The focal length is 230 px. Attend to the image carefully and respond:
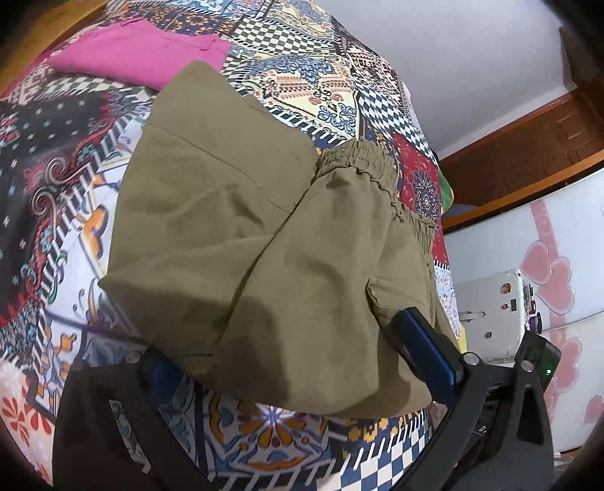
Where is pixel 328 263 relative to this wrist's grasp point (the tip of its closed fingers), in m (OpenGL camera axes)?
(0.012, 0.026, 0.022)

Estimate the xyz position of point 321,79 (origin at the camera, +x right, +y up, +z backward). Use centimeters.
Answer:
(2.3, 20.8, -23.9)

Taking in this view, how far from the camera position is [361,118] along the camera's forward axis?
25.7cm

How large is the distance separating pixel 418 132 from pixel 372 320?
459 mm

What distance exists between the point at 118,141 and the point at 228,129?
0.317 ft

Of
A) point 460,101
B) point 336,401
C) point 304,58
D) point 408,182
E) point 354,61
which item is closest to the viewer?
point 336,401

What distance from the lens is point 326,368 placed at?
0.090m

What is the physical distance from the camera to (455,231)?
1242 millimetres

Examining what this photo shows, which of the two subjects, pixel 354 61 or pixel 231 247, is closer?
pixel 231 247

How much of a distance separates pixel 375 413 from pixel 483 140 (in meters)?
2.469

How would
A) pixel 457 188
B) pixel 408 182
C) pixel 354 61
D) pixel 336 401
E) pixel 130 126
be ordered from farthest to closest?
pixel 457 188 > pixel 354 61 > pixel 408 182 > pixel 130 126 > pixel 336 401

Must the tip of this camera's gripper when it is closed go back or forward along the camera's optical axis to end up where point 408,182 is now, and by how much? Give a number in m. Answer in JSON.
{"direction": "forward", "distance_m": 0.177}

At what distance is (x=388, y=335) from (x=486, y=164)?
2277 millimetres

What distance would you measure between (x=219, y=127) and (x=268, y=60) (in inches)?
8.57

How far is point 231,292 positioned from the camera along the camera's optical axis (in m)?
0.096

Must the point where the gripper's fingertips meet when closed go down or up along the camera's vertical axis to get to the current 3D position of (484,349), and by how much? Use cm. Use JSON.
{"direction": "down", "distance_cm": 37.3}

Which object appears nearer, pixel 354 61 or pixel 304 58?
pixel 304 58

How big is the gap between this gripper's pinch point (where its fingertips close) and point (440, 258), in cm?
30.0

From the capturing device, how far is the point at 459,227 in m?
1.215

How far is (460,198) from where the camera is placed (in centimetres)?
171.4

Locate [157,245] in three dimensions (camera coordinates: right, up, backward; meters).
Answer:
(-0.068, -0.001, -0.093)

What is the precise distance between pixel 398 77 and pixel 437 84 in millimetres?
1361

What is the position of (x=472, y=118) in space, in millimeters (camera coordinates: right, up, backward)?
(1552, 1154, -1468)

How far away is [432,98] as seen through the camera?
4.569 feet

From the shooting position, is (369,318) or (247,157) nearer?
(369,318)

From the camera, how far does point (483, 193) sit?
1.521 metres

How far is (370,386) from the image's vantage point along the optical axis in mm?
91
